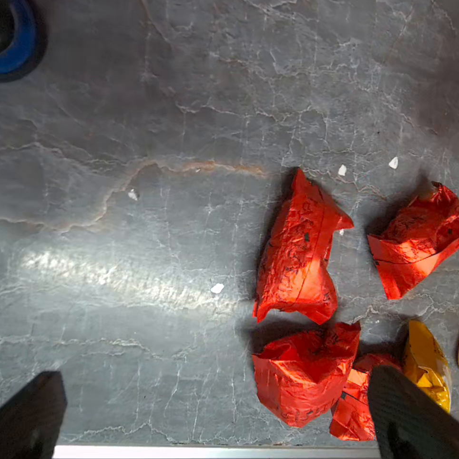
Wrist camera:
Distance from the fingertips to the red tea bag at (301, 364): 14 cm.
